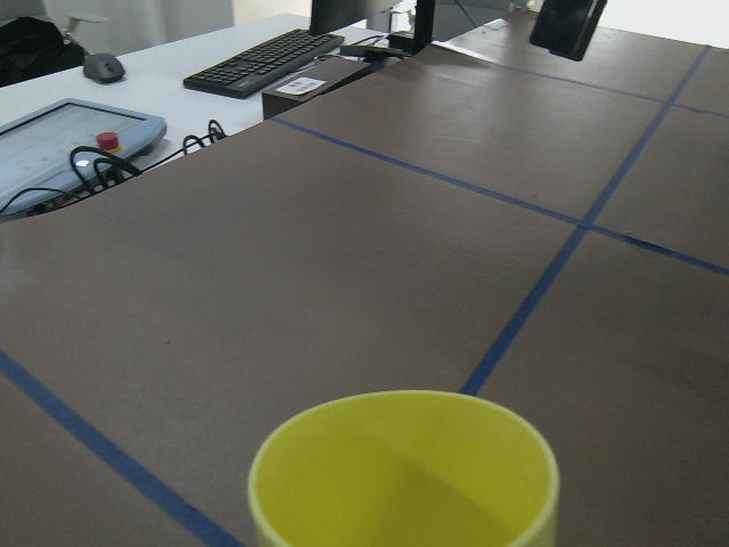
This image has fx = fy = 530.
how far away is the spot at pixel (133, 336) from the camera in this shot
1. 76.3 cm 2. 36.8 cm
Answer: 2
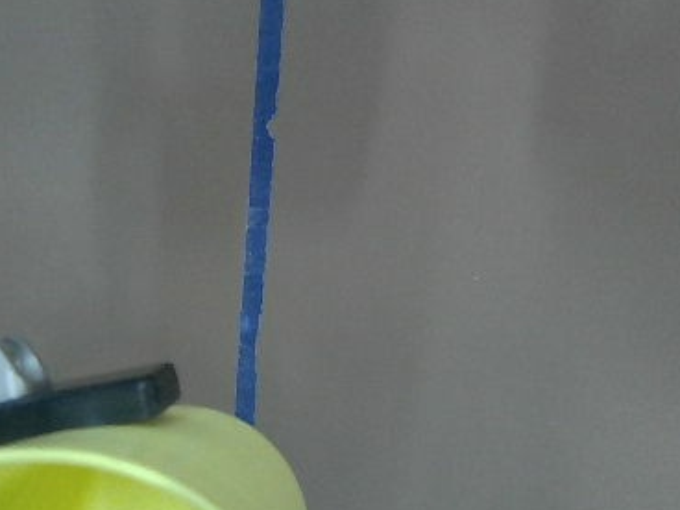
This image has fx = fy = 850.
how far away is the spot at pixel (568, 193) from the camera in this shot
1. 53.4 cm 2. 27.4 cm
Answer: 2
